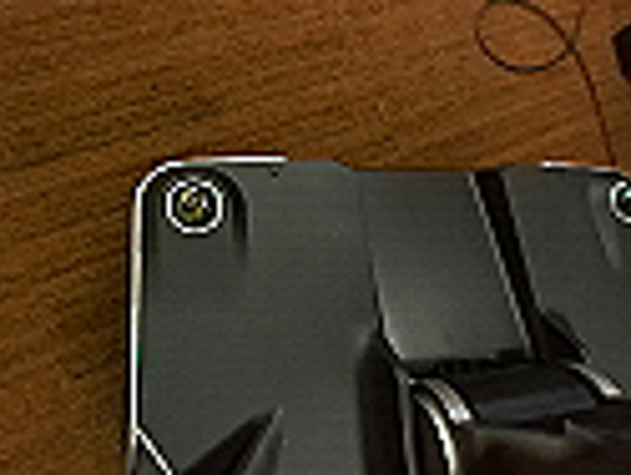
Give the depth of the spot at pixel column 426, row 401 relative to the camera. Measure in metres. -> The spot at pixel column 426, row 401 sits about 0.367 metres away.
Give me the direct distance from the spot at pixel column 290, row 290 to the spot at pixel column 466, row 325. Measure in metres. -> The distance is about 0.218 metres.
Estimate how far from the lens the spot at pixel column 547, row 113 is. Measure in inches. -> 35.5 inches, roughly.
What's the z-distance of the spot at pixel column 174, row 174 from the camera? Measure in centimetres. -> It's roughly 45.7 centimetres from the lens.
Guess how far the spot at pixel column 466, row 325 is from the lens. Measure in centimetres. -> 52.1 centimetres, roughly.
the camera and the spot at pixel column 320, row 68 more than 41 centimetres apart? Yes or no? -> Yes.
